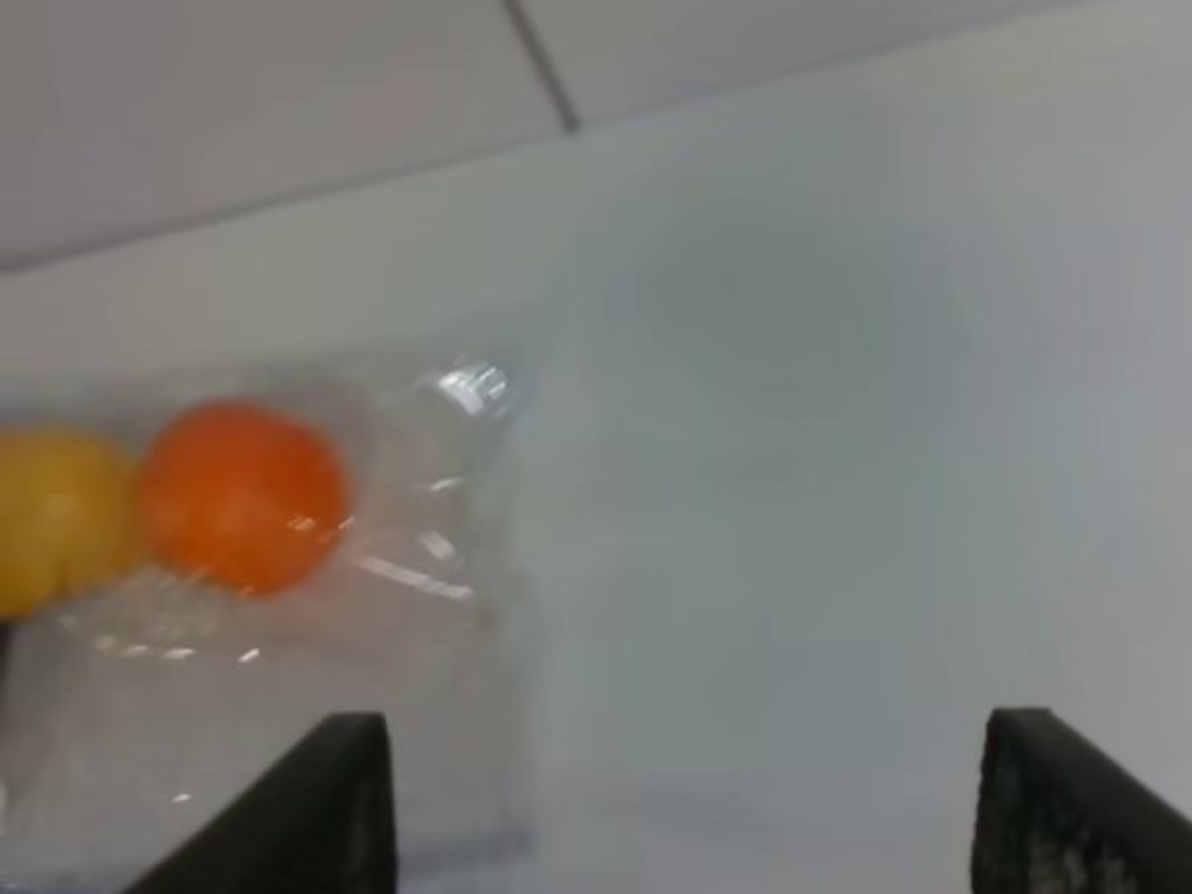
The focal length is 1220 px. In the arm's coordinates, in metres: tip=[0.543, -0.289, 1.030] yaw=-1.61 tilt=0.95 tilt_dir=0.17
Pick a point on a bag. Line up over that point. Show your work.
Bag: at (264, 661)
Going straight down, the gripper lands: below the image
Gap right in the image ≈ -0.221 m
Gap up in the image ≈ 0.143 m
Image right, in the arm's axes = (cos(yaw), sin(yaw)) = (cos(-1.61), sin(-1.61)) = (-0.039, -0.999)
Image up, in the arm's axes = (-sin(yaw), cos(yaw)) = (0.999, -0.039)
Move = gap right × image right + gap up × image up = -0.221 × (-0.039, -0.999) + 0.143 × (0.999, -0.039) = (0.151, 0.215) m
New position = tip + move = (0.543, -0.289) + (0.151, 0.215) = (0.694, -0.074) m
Distance to move = √(0.151² + 0.215²) = 0.263 m
Lined up already (within 0.02 m)? 0.263 ≥ 0.02, so no
